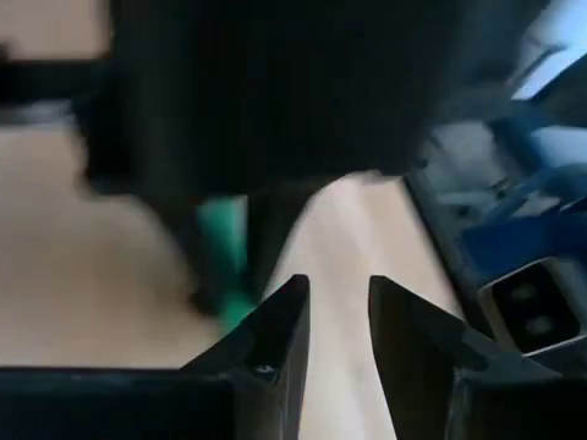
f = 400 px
The estimated depth of the spot at [319, 213] from the camera is 22.1 cm.
In camera coordinates, the spot at [360, 303] has a depth of 19.7 cm.
The image puts the spot at [477, 293] at a depth of 22.8 cm.
Measured in 3D, the distance from the spot at [279, 232] to the spot at [356, 115] is 8.2 cm.
The camera is separated from the spot at [279, 232] by 14.0 cm.
